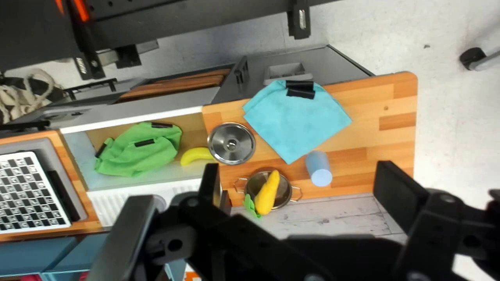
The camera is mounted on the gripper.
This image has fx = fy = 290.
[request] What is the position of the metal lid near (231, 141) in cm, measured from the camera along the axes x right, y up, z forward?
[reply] (-3.8, 0.1, 59.2)
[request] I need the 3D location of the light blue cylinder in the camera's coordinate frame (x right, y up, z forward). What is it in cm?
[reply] (13.1, -3.4, 56.5)
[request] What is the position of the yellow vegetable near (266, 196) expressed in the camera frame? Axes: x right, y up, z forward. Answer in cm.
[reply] (3.3, -11.1, 57.7)
